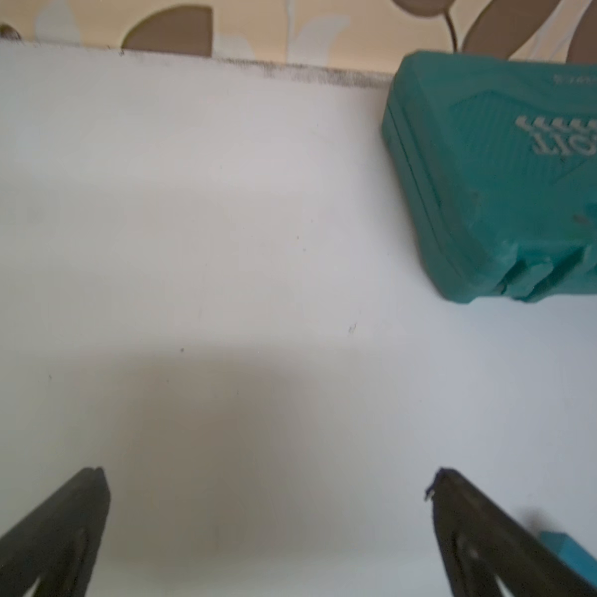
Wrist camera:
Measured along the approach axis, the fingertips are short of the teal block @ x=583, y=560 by 1.7cm.
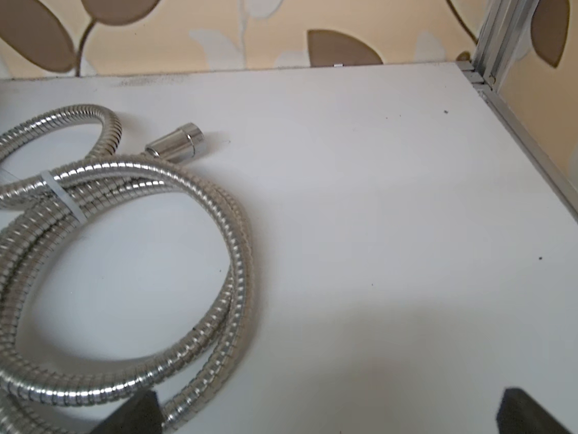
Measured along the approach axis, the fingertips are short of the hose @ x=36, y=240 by 12.4cm.
